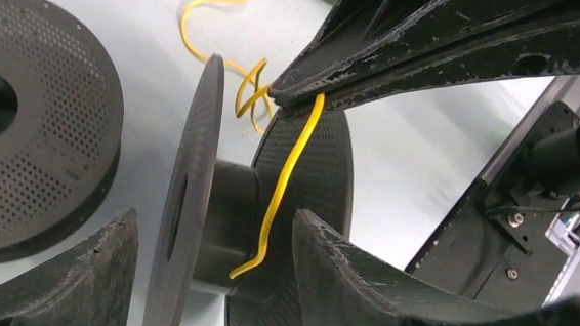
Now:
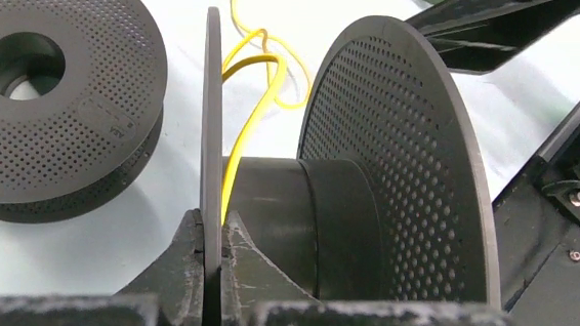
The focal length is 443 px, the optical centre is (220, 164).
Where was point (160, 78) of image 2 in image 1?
[116, 117]
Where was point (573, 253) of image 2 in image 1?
[510, 272]
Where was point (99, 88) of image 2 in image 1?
[54, 129]
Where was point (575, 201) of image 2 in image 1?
[512, 222]
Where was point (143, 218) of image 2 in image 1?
hidden
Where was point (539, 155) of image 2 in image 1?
[481, 178]
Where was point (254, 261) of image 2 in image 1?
on the gripper
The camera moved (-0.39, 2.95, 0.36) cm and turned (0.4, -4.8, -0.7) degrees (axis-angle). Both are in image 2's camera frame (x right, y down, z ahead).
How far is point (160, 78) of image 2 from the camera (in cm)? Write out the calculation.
Match in image 1: (116, 117)
Lens distortion: small
With the camera's turn undone = (116, 117) rotated by (-0.4, 4.8, 0.7) degrees = (155, 120)
Disparity in y = 120 - 78 = 42 px
Pixels from centre = 120 - 164 = -44 px
Depth = (focal length * move down - pixels from centre * move ahead) / disparity = (443 * 2.95 - (-44) * 0.36) / 42 = (1306.85 - (-15.84)) / 42 = 1322.69 / 42 = 31.5 cm
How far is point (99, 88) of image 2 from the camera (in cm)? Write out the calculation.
Match in image 1: (54, 129)
Lens distortion: small
With the camera's turn undone = (54, 129) rotated by (-0.4, 4.8, 0.7) degrees = (96, 131)
Disparity in y = 131 - 88 = 43 px
Pixels from centre = 131 - 164 = -33 px
Depth = (focal length * move down - pixels from centre * move ahead) / disparity = (443 * 2.95 - (-33) * 0.36) / 43 = (1306.85 - (-11.88)) / 43 = 1318.73 / 43 = 30.7 cm
